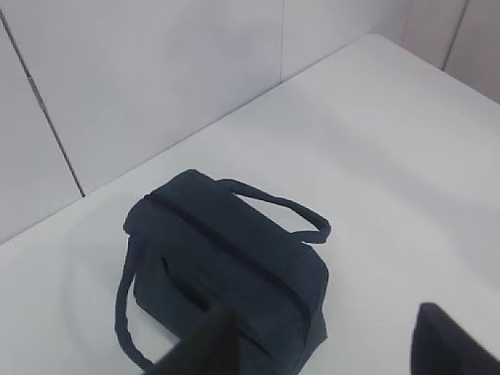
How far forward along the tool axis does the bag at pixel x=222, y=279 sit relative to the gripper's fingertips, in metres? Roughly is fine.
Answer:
Close to 0.30 m.
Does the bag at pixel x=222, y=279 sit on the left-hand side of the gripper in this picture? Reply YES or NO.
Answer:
YES.
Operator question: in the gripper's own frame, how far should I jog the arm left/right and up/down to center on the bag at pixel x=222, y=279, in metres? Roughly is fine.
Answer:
Move the gripper 0.09 m left and 0.15 m down.
